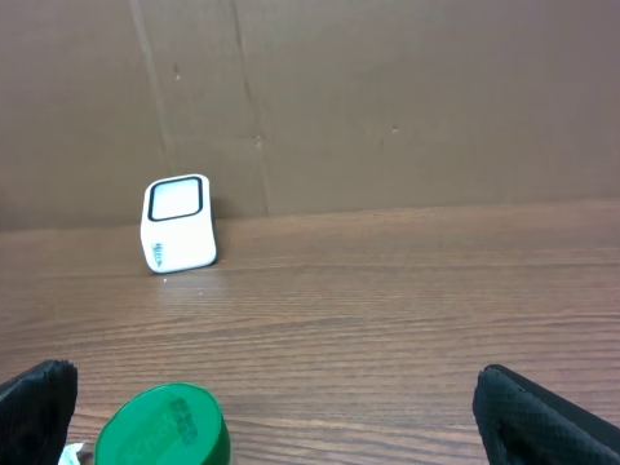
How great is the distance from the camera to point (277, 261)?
0.525 meters

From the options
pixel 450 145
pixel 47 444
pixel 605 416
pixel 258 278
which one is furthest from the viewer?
pixel 450 145

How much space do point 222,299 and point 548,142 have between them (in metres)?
0.463

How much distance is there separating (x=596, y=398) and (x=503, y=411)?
28.1cm

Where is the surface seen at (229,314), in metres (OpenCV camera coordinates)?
(-0.085, 0.086, 0.435)

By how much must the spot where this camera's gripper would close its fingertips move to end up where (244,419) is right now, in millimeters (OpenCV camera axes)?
(-42, 106, 218)

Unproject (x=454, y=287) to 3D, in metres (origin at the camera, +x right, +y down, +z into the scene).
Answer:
(0.146, 0.056, 0.441)

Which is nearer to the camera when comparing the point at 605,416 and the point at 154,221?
the point at 605,416

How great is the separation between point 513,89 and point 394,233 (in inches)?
9.14

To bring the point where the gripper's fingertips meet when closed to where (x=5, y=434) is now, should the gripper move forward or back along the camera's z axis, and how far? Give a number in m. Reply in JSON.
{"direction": "back", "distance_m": 0.026}

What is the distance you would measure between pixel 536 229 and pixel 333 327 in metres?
0.299

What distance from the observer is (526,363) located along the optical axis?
1.113 feet

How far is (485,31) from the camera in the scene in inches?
20.47

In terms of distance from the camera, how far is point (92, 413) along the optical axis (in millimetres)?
327

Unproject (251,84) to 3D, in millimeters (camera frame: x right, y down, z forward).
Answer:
(-82, -206, 577)

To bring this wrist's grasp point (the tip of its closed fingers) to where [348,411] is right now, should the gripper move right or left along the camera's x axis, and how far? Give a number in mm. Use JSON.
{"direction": "right", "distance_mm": 35}

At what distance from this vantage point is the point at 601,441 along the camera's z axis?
6.4 cm

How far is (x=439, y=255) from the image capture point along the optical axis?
49.9 cm

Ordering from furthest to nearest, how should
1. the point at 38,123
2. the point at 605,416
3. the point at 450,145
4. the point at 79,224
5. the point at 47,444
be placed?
the point at 79,224 > the point at 38,123 > the point at 450,145 > the point at 605,416 > the point at 47,444

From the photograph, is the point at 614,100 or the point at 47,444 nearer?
the point at 47,444

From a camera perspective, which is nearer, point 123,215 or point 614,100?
point 614,100

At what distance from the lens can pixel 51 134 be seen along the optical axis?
0.646 m

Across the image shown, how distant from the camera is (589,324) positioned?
372 mm

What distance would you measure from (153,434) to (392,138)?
1.595 ft

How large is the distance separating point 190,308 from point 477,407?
15.51 inches

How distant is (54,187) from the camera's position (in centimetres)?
69.0

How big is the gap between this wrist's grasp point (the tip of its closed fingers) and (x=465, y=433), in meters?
0.245
